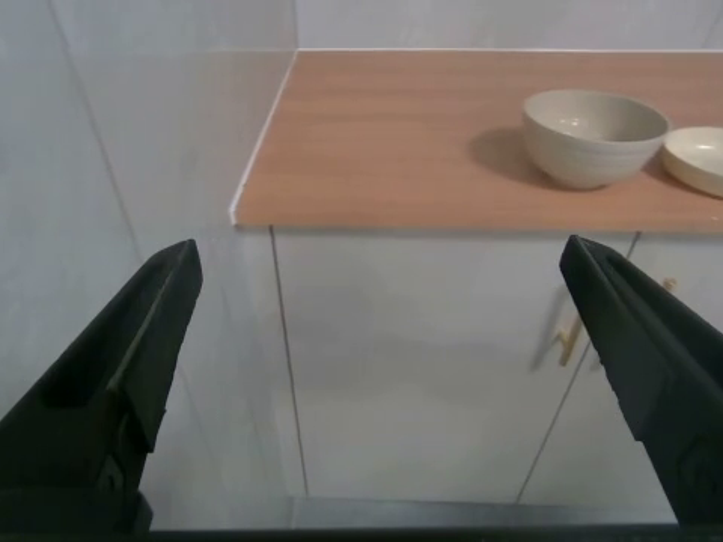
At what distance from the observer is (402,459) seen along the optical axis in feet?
2.48

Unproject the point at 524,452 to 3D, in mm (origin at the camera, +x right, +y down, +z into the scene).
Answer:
(247, 275, 743)

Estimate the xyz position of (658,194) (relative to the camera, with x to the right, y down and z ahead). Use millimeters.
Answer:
(302, -77, 504)

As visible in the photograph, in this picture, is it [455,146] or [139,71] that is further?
[455,146]

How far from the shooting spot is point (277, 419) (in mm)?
681

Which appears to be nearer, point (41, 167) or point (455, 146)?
point (41, 167)

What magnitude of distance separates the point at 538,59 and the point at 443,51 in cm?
16.0

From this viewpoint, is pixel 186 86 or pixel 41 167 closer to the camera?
pixel 41 167

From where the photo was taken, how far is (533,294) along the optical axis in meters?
0.53

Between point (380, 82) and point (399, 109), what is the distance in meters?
0.11

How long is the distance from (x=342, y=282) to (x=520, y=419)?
0.36 m

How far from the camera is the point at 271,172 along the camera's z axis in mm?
502

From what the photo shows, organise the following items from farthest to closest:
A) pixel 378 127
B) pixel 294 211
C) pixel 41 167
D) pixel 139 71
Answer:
pixel 378 127 → pixel 294 211 → pixel 139 71 → pixel 41 167

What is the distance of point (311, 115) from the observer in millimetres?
637

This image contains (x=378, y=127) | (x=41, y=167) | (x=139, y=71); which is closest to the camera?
(x=41, y=167)

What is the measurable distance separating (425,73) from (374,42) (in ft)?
0.46

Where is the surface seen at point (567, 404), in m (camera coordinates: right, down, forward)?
(0.277, 0.180, 0.665)

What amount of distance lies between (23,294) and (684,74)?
988 mm

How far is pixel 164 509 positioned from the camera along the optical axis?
0.32m

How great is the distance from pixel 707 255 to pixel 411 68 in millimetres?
509

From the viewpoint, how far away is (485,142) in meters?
0.59

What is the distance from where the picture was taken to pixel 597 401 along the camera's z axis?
0.66 meters

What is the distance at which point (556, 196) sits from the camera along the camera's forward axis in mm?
492
